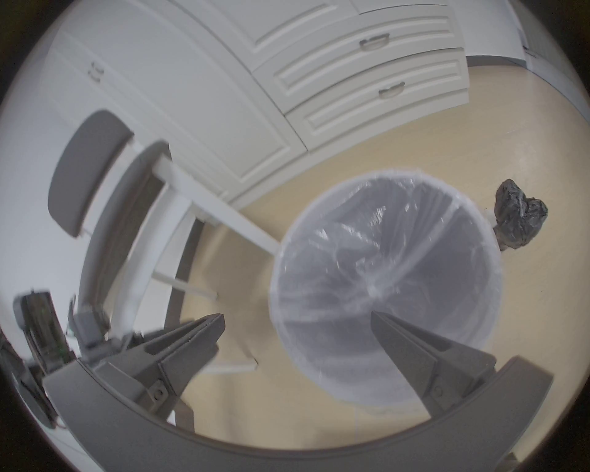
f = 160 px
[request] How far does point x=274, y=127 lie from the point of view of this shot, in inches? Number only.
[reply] 20.8
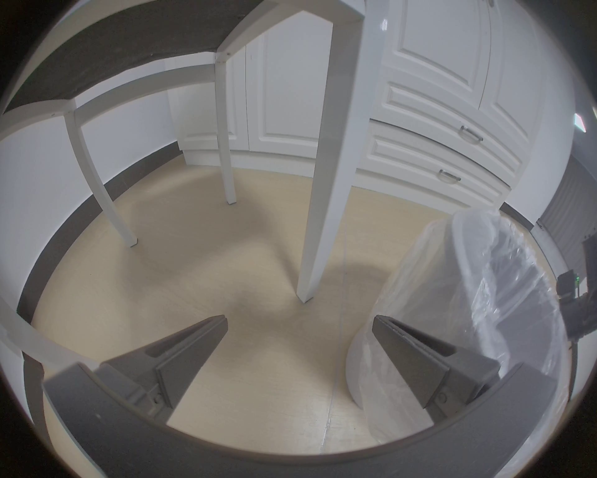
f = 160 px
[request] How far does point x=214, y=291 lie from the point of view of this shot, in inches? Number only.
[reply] 11.3
